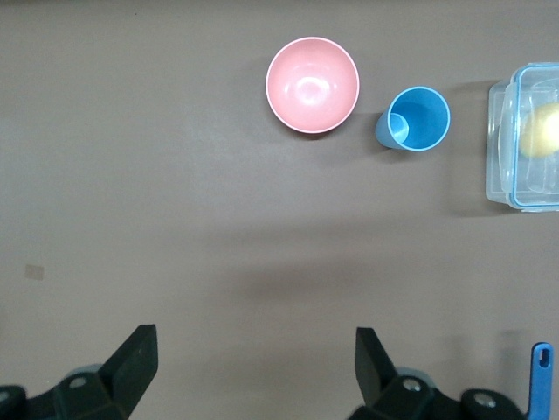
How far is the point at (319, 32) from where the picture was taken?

I'd say 54 cm.

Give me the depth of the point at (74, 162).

Somewhere near 55 cm.

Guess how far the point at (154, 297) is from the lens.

That's 57 cm.

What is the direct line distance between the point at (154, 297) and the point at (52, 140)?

Just about 31 cm.

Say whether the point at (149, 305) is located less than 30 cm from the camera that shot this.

Nope.

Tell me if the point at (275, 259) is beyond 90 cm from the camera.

Nope.

